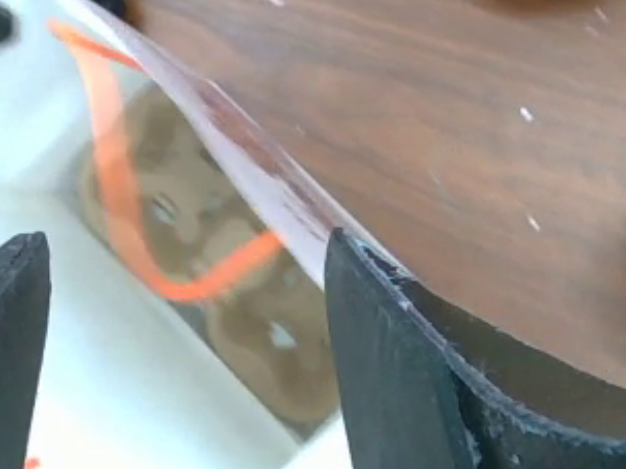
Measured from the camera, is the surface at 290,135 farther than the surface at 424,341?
Yes.
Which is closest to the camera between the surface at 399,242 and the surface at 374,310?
Closer: the surface at 374,310
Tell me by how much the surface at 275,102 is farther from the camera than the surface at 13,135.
Just about 6.1 inches.
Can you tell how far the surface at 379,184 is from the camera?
Close to 20.4 inches.
